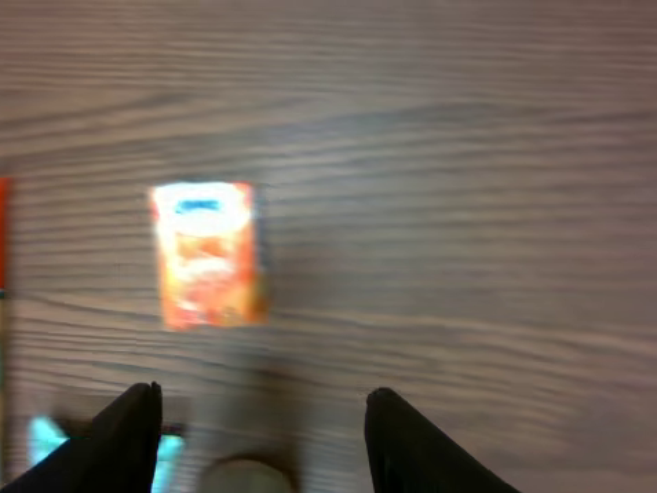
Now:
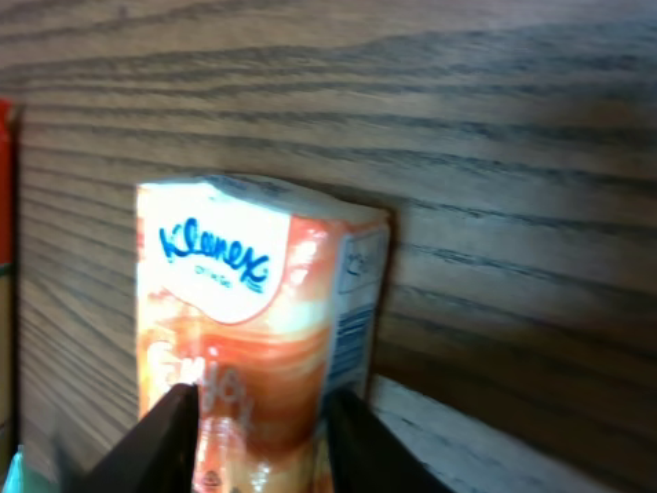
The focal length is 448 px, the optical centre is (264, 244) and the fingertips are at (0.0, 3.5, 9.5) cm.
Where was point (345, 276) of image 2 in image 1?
[255, 203]
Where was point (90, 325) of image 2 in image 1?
[86, 308]
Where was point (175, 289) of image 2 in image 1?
[182, 230]
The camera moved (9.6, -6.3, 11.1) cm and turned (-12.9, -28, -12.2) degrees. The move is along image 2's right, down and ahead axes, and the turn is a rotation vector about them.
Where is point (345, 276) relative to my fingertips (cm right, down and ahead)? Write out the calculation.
Same point in image 1: (255, 203)
Lens distortion: small
Corrected for the turn = (255, 203) rotated by (12.9, 28, 12.2) degrees = (520, 109)
Parallax in x = 520 - 345 = 175 px
Pixels from centre = 520 - 264 = 256 px
Depth = (focal length × move right - pixels from centre × move ahead) / parallax = (448 × 9.6 - 256 × 11.1) / 175 = (4300.8 - 2841.6) / 175 = 1459.2 / 175 = 8.3 cm
Right of the camera = (x - centre x) × depth / focal length = (345 - 264) × 8.3 / 448 = 1.5 cm
Down from the camera = (y - centre y) × depth / focal length = (276 - 244) × 8.3 / 448 = 0.6 cm
Offset = (right, down, depth) - fingertips = (1.5, 0.6, 8.3) - (0.0, 3.5, 9.5) = (1.5, -2.9, -1.2) cm
Is that point where the fingertips would close? no
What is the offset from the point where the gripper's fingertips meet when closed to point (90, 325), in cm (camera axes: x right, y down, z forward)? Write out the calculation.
Same point in image 1: (86, 308)
Lens distortion: small
Corrected for the turn = (86, 308) rotated by (12.9, 28, 12.2) degrees = (315, 191)
Parallax in x = 315 - 90 = 225 px
Pixels from centre = 315 - 264 = 51 px
Depth = (focal length × move right - pixels from centre × move ahead) / parallax = (448 × 9.6 - 51 × 11.1) / 225 = (4300.8 - 566.1) / 225 = 3734.7 / 225 = 16.6 cm
Right of the camera = (x - centre x) × depth / focal length = (90 - 264) × 16.6 / 448 = -6.4 cm
Down from the camera = (y - centre y) × depth / focal length = (325 - 244) × 16.6 / 448 = 3.0 cm
Offset = (right, down, depth) - fingertips = (-6.4, 3.0, 16.6) - (0.0, 3.5, 9.5) = (-6.4, -0.5, 7.1) cm
Is that point where the fingertips would close? no
